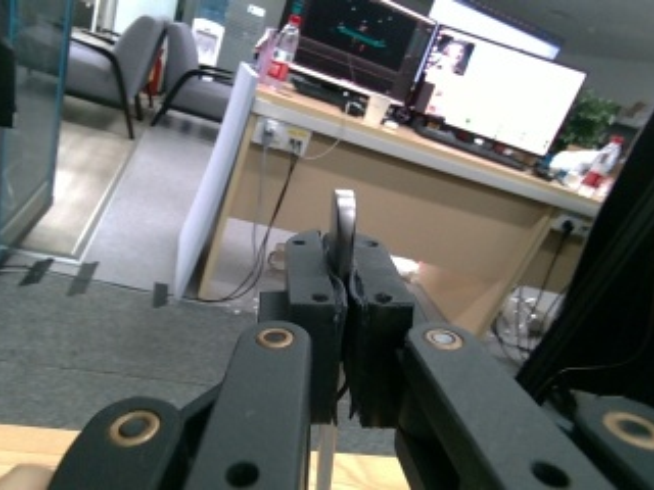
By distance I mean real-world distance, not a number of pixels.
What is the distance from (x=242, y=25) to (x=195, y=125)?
1.194 m

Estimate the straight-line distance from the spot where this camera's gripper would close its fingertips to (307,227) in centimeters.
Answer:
138.8

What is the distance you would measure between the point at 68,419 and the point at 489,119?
5.901 feet

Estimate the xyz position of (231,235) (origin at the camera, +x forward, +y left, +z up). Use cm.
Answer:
(173.9, 37.9, 3.7)

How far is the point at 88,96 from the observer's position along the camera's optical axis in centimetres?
259.0

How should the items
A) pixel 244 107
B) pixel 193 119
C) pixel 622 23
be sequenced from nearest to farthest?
pixel 244 107
pixel 193 119
pixel 622 23

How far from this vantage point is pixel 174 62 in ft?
10.541

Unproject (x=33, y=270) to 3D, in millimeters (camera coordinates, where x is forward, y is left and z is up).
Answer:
(1339, 937, -82)

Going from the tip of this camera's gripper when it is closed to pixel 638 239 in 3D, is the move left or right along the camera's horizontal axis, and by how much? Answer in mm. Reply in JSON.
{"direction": "right", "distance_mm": 848}

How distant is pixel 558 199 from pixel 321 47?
1.024 meters

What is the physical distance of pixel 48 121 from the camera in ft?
4.476

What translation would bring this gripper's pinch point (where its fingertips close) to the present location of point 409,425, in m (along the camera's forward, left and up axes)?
(-0.036, -0.014, -0.024)

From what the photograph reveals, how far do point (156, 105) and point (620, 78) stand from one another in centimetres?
447.4

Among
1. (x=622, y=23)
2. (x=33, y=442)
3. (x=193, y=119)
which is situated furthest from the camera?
(x=622, y=23)

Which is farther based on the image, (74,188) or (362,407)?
(74,188)

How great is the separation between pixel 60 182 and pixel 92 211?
0.942 feet

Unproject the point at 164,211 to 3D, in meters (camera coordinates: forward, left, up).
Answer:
(2.055, 0.774, 0.161)

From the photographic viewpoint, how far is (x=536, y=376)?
1484 mm

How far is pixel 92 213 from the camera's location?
180.0 centimetres

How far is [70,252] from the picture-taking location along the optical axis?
1.502 m

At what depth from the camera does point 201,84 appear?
10.572 feet

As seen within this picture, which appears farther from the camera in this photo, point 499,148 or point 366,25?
point 499,148

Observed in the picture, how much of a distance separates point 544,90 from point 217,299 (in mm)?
1511

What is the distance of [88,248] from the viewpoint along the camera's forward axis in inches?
61.51

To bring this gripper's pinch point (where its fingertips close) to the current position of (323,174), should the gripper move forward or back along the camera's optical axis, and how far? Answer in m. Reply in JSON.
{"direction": "forward", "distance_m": 1.301}

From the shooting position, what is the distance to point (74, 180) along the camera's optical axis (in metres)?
1.999

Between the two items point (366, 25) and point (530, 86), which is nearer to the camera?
point (366, 25)
